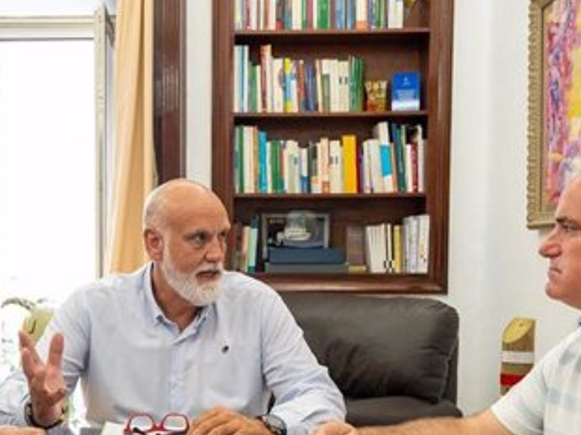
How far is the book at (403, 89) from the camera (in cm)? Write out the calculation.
Edge pixels: (405, 71), (405, 111)
Physical size ≈ 17.9 cm
Size in the image = 111 − 71 = 40 px
Focal length ≈ 1050 px
Depth = focal length × physical size / size in the image = 1050 × 17.9 / 40 = 469.9 cm
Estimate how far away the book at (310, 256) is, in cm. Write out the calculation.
Edge pixels: (267, 255), (344, 257)
Physical size ≈ 34.9 cm
Size in the image = √((344 − 267)² + (257 − 255)²) = 77 px
Depth = focal length × physical size / size in the image = 1050 × 34.9 / 77 = 475.9 cm
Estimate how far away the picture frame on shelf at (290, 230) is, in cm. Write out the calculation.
Edge pixels: (263, 229), (325, 229)
Physical size ≈ 28.6 cm
Size in the image = 325 − 263 = 62 px
Depth = focal length × physical size / size in the image = 1050 × 28.6 / 62 = 484.4 cm
